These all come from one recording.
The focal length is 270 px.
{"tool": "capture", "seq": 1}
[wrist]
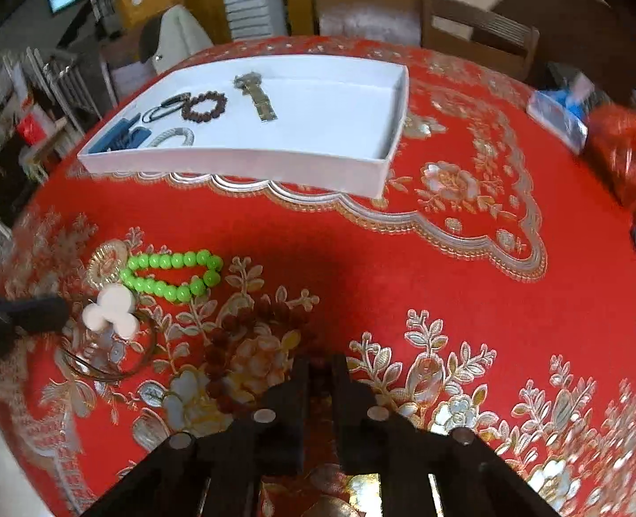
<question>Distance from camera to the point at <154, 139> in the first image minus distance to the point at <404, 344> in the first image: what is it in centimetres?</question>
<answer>11.6 cm</answer>
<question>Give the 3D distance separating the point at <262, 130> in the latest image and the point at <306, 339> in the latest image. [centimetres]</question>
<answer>18.9 cm</answer>
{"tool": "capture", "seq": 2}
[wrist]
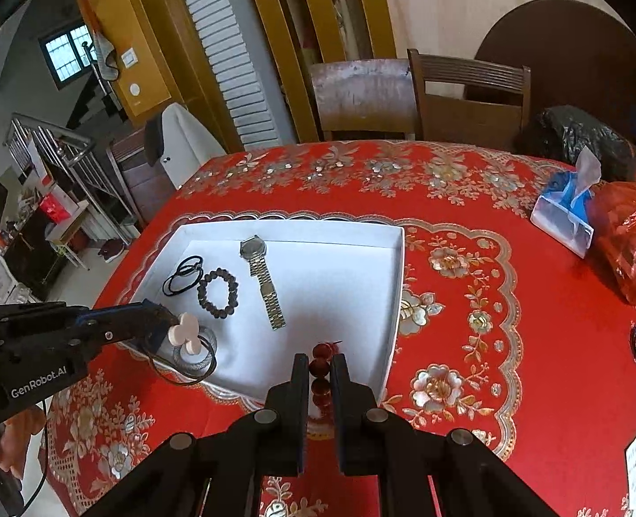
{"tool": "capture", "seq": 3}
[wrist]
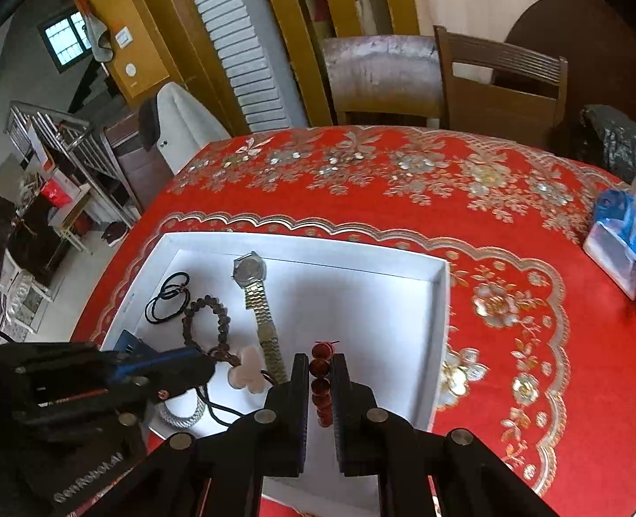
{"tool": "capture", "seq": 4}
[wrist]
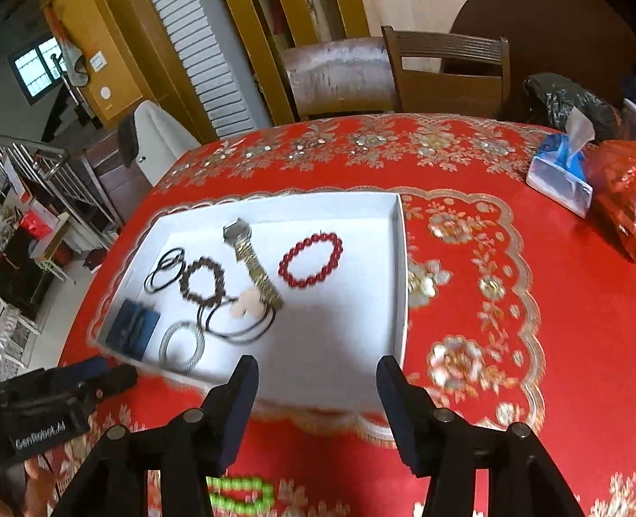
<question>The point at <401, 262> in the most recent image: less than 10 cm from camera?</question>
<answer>no</answer>
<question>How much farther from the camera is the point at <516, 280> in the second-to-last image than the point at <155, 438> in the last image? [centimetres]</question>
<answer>15.7 cm</answer>
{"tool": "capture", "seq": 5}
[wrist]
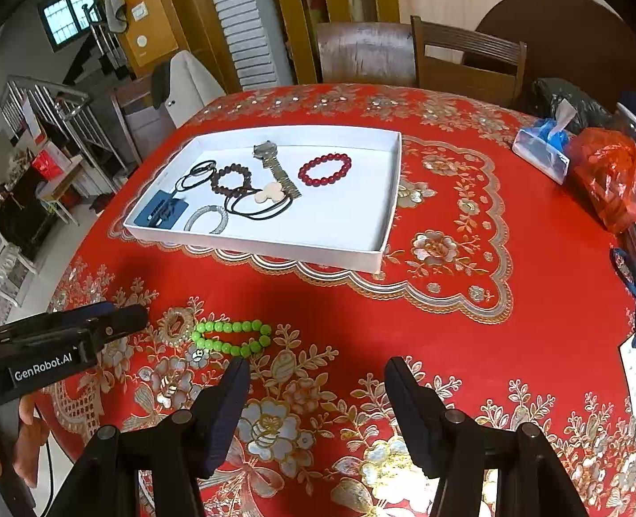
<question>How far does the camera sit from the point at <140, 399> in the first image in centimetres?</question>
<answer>11.5 cm</answer>
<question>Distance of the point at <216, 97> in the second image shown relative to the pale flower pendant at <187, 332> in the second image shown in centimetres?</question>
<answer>112.8 cm</answer>
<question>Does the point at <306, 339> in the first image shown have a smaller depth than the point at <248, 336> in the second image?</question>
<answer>yes</answer>
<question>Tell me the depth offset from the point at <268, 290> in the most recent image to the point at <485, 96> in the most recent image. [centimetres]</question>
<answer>42.9 cm</answer>
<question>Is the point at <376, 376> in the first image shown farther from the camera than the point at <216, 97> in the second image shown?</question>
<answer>no</answer>
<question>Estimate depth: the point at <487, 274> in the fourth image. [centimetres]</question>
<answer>22.7 cm</answer>
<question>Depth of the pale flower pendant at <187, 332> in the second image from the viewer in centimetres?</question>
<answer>18.2 cm</answer>
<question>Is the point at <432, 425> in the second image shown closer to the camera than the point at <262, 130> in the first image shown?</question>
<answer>yes</answer>
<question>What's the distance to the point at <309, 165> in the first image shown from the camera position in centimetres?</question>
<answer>16.7 cm</answer>
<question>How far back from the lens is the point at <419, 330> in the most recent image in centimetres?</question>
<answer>20.9 cm</answer>
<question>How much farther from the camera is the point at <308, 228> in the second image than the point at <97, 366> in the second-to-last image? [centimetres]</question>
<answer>17.9 cm</answer>
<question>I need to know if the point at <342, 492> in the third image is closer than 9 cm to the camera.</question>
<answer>no</answer>
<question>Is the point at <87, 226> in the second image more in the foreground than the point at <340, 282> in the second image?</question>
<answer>no</answer>
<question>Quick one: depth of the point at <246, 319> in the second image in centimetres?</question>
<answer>29.1 cm</answer>
